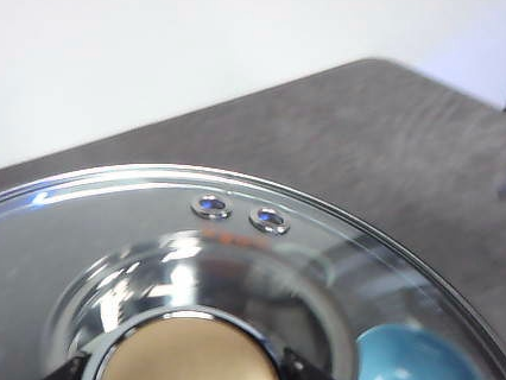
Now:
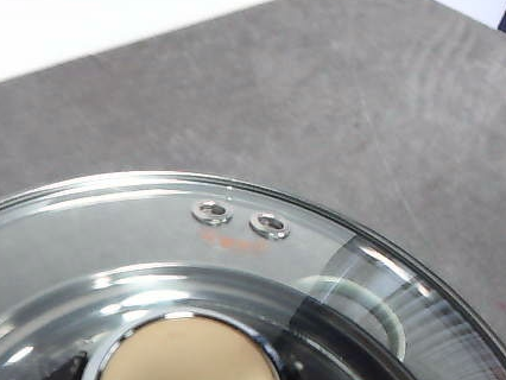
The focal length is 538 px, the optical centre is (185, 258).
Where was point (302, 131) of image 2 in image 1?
[309, 173]
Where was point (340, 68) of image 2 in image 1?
[343, 129]
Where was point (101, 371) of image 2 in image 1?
moved
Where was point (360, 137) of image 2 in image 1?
[353, 177]
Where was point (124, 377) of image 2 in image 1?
moved
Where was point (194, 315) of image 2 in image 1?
moved
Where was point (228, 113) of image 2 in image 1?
[254, 161]
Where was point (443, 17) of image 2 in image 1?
[433, 89]
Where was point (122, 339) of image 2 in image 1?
moved
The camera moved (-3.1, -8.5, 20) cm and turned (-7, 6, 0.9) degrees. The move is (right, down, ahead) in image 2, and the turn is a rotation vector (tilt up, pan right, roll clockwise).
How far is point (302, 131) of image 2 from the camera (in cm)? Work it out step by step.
Same point in image 1: (309, 173)
Lens distortion: small
Corrected for the turn = (309, 173) rotated by (7, -6, -0.9) degrees = (251, 105)
Parallax in x = 251 - 302 = -51 px
Pixels from centre = 251 - 185 = 66 px
Depth = (focal length × move right - pixels from centre × move ahead) / parallax = (538 × (-3.1) - 66 × 20) / (-51) = (-1667.8 - 1320) / (-51) = -2987.8 / (-51) = 58.6 cm
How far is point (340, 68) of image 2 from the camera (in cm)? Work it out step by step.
Same point in image 1: (343, 129)
Lens distortion: small
Corrected for the turn = (343, 129) rotated by (7, -6, -0.9) degrees = (286, 59)
Parallax in x = 286 - 340 = -54 px
Pixels from centre = 286 - 185 = 101 px
Depth = (focal length × move right - pixels from centre × move ahead) / parallax = (538 × (-3.1) - 101 × 20) / (-54) = (-1667.8 - 2020) / (-54) = -3687.8 / (-54) = 68.3 cm
